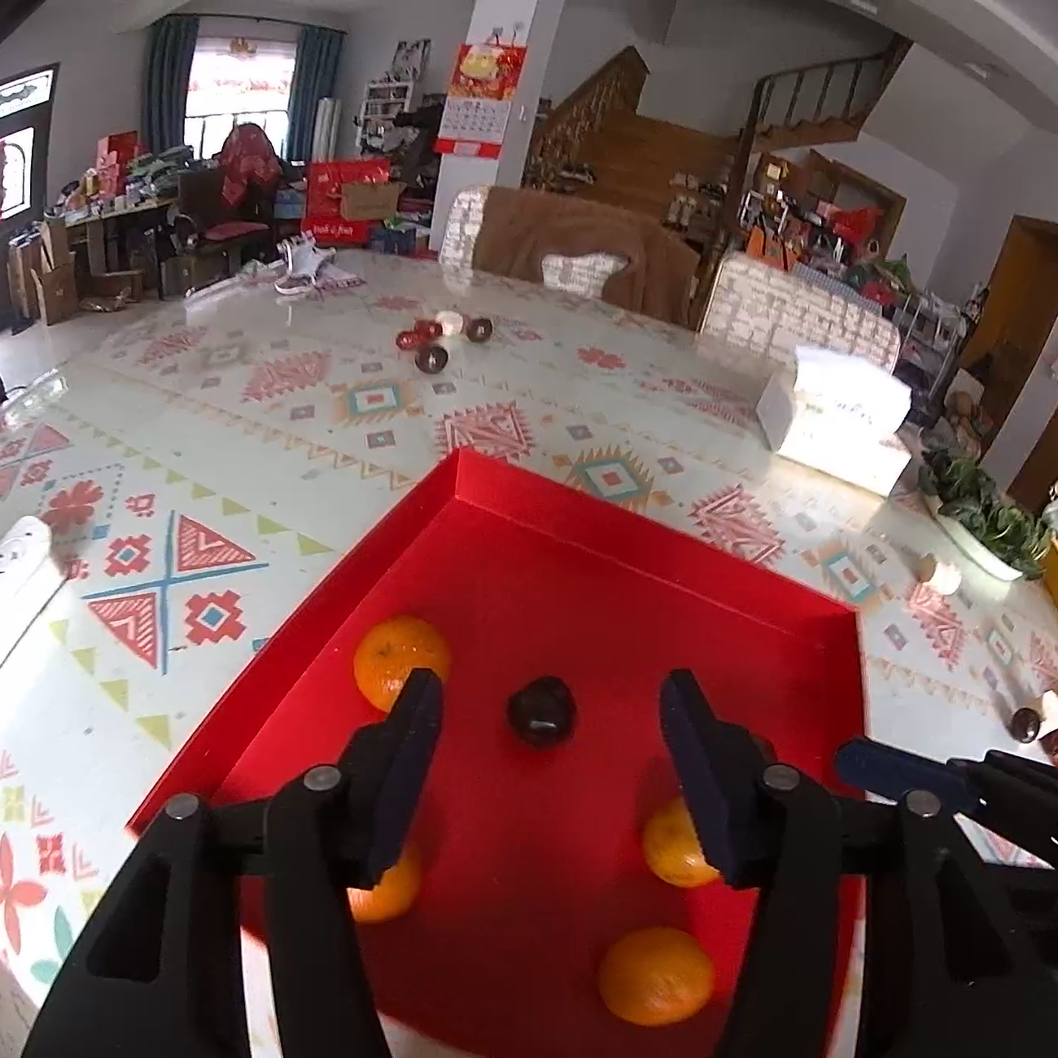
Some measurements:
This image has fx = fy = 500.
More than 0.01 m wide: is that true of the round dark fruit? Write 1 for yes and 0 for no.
1
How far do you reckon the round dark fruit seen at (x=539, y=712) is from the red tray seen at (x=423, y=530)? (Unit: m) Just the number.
0.123
